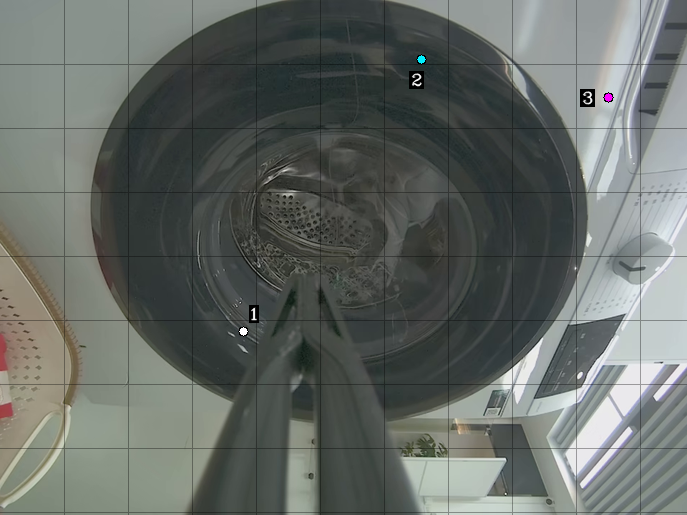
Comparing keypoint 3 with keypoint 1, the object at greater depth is keypoint 1.
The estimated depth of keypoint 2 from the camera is 27.2cm.
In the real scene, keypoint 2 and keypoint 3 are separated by 16.8cm, point to point.
